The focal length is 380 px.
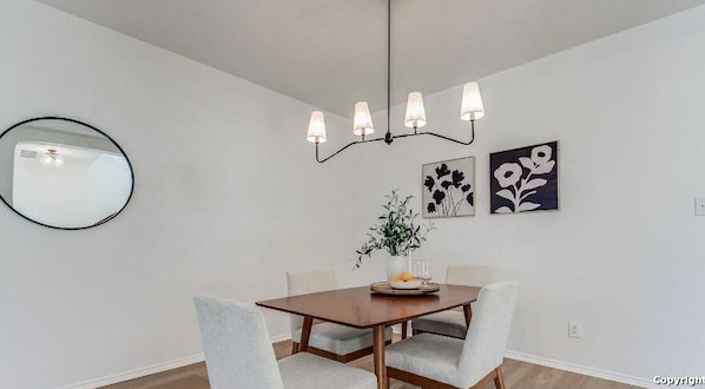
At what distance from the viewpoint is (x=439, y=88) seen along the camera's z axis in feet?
11.9

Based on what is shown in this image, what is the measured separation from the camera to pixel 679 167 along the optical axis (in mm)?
2361

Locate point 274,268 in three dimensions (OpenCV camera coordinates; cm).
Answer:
(-75, 71, 363)

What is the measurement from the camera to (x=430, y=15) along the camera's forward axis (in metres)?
2.45

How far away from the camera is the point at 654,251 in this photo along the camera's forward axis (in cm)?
243

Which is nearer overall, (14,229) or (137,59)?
(14,229)

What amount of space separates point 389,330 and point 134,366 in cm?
183

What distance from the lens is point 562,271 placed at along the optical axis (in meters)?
2.84

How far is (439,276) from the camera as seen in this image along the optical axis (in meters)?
3.61

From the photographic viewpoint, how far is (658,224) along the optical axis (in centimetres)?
243

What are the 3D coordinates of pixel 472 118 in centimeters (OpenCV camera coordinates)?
(64, -41, 198)

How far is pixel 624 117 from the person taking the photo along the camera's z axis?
2.59m

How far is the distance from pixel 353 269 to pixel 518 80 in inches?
101

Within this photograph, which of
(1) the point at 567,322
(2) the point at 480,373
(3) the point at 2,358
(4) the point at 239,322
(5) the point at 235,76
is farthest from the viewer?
(5) the point at 235,76

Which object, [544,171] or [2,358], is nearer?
[2,358]

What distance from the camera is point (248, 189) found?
3481mm

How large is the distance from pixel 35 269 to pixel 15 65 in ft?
4.13

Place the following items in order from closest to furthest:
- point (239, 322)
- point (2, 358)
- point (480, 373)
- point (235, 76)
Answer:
point (239, 322)
point (480, 373)
point (2, 358)
point (235, 76)

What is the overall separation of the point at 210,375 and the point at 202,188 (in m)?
1.90

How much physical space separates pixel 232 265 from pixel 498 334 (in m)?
2.31

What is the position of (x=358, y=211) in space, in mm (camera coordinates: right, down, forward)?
(79, 199, 4376)

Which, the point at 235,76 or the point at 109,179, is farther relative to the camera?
the point at 235,76

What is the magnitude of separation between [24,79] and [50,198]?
751mm
